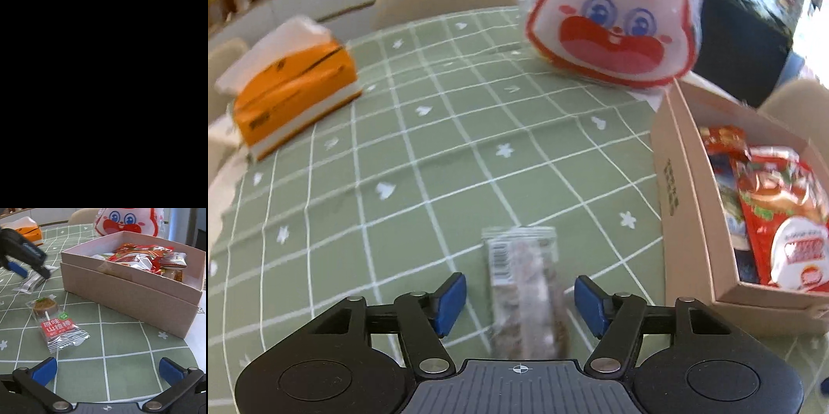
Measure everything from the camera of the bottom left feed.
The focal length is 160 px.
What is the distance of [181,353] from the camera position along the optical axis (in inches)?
6.01

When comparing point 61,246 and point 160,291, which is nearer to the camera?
point 160,291

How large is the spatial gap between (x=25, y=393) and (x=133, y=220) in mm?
454

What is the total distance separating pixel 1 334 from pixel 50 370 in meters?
0.121

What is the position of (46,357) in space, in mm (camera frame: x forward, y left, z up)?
(156, 61, -48)

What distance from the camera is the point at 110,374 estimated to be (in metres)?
0.139

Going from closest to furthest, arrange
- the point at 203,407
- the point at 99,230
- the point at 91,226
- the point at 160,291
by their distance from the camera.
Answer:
1. the point at 203,407
2. the point at 160,291
3. the point at 99,230
4. the point at 91,226

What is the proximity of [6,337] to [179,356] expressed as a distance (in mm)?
212

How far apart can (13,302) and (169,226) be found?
1475 millimetres

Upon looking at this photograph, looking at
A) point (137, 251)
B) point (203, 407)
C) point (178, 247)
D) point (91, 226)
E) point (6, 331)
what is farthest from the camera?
point (91, 226)

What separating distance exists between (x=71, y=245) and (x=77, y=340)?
15.64 inches

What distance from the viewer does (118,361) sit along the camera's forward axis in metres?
0.149

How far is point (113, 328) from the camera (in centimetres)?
18.4

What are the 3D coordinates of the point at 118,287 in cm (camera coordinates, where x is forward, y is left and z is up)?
(18.8, -1.9, 2.8)

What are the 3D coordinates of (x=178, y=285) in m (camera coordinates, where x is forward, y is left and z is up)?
(0.144, -0.075, 0.027)

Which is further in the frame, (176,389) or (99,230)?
(99,230)

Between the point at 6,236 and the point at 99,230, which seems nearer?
the point at 6,236

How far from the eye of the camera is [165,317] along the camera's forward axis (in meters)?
0.170

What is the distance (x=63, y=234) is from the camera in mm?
586

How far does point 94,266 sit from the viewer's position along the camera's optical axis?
0.193 metres

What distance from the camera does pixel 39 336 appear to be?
0.178 m

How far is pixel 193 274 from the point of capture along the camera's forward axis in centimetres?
28.9

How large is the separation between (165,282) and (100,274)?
8.1cm
